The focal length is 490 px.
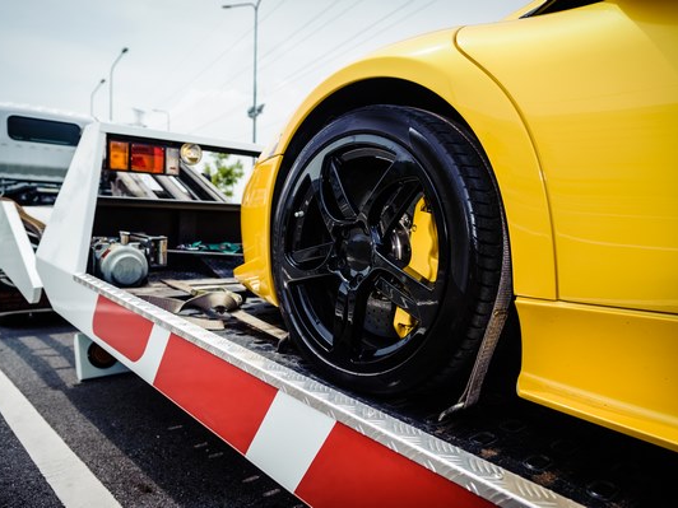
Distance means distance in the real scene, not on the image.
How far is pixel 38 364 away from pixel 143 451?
5.27 ft

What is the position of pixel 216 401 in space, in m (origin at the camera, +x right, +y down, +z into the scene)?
(-0.37, 0.45, 1.48)

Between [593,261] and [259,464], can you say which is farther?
[259,464]

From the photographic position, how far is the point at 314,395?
45.1 inches

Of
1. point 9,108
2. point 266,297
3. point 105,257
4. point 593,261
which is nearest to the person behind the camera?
point 593,261

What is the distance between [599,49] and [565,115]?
124 mm

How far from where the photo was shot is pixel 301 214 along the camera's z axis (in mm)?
1493

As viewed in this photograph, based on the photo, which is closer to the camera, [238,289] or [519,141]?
[519,141]

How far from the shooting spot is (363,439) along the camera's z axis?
3.34 feet

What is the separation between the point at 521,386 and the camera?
3.26ft

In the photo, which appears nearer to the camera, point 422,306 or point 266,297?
point 422,306

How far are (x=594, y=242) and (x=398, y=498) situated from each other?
0.60m

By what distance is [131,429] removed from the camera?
231cm

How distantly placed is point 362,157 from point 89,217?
5.31 ft

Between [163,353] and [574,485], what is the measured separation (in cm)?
135

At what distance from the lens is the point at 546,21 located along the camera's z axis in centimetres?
102

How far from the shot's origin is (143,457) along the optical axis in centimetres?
205

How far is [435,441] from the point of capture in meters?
0.96

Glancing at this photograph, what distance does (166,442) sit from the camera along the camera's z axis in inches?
86.3

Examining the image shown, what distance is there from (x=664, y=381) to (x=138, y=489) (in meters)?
1.74

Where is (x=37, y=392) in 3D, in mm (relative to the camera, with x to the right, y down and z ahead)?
(-1692, 780, 2727)

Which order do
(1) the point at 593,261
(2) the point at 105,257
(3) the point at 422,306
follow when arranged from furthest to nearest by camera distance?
1. (2) the point at 105,257
2. (3) the point at 422,306
3. (1) the point at 593,261

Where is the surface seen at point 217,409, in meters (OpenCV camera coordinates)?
(-0.37, 0.47, 1.47)
